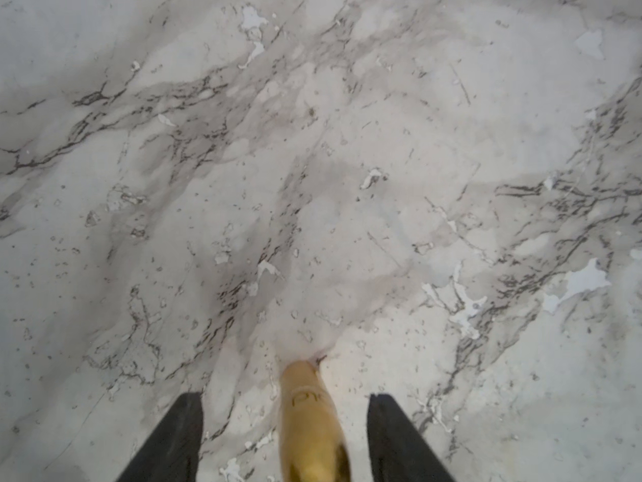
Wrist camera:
| the lipstick @ [312, 442] lateral offset | 0.7 centimetres right |
| range to the lipstick @ [312, 442] | 8.5 centimetres |
